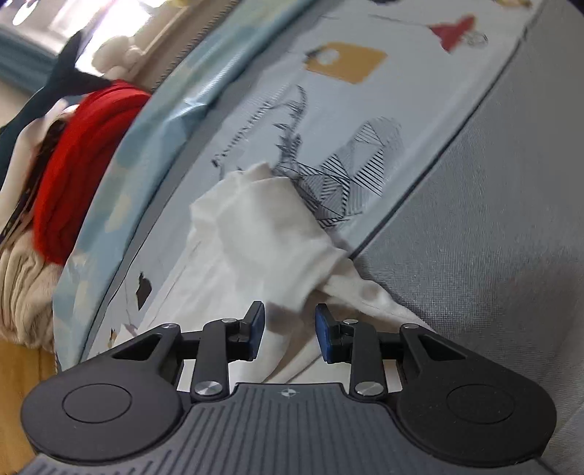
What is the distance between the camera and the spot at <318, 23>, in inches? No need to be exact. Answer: about 13 inches
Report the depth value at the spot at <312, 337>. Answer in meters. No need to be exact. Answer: about 0.17 meters
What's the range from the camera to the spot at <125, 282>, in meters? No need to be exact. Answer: about 0.47 meters
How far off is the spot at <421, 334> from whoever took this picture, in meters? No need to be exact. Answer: about 0.08 meters
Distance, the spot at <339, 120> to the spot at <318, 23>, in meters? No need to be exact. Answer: about 0.26 meters
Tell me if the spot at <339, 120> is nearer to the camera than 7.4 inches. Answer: no
